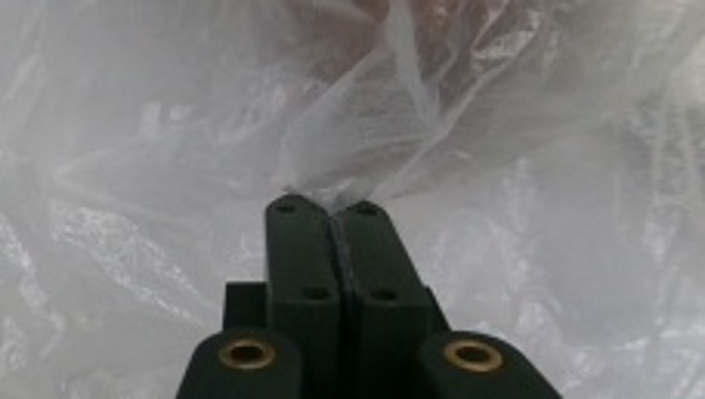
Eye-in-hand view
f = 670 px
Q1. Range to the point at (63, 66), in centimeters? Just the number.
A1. 16.7

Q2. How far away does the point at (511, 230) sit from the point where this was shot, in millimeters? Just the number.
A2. 174

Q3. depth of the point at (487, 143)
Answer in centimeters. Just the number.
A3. 17.0

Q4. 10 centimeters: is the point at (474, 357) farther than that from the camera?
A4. nope

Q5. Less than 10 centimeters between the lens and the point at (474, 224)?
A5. nope

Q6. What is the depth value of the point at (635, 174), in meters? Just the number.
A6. 0.184

